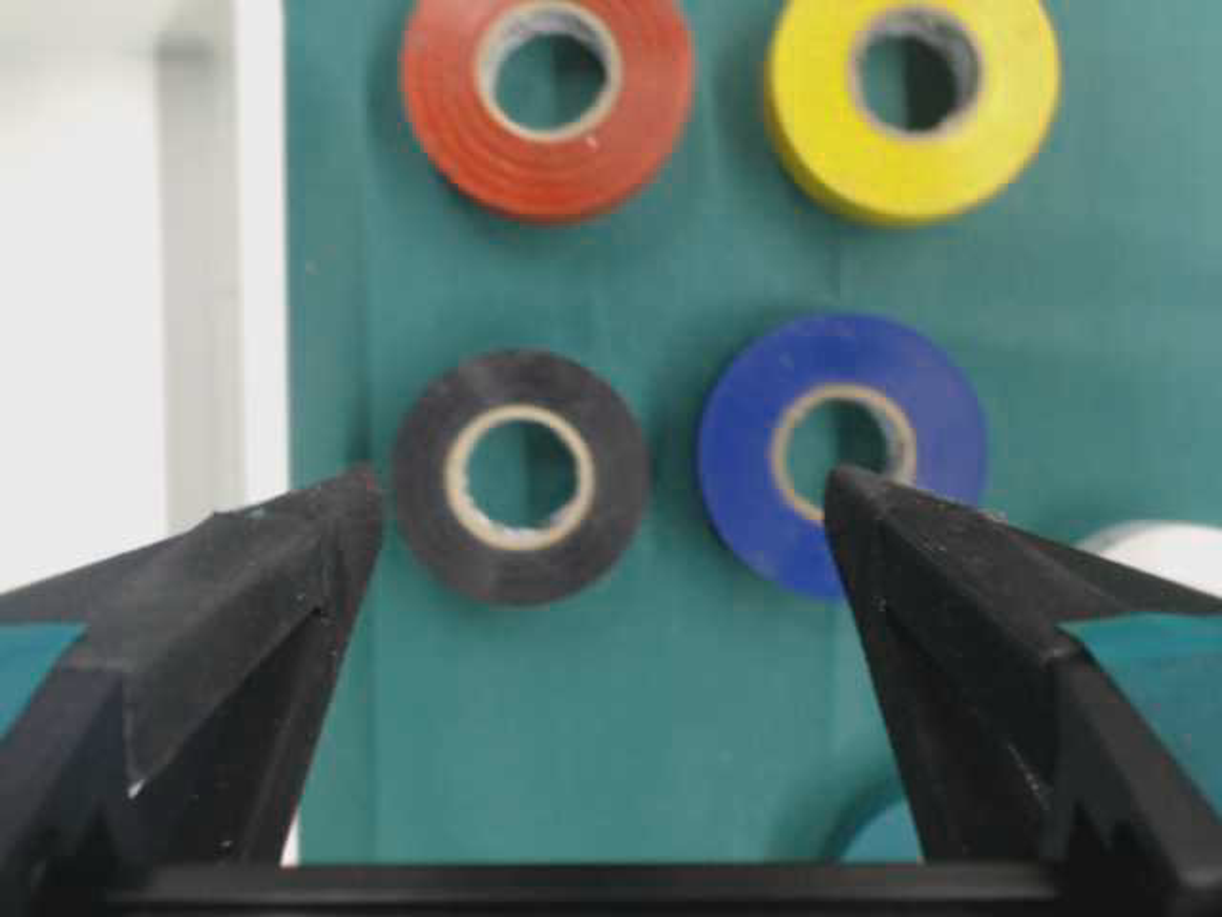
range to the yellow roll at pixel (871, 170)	31.4 cm
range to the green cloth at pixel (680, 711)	33.4 cm
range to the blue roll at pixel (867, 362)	31.6 cm
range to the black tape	31.4 cm
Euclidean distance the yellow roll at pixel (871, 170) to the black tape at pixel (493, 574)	14.3 cm
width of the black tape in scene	6.6 cm
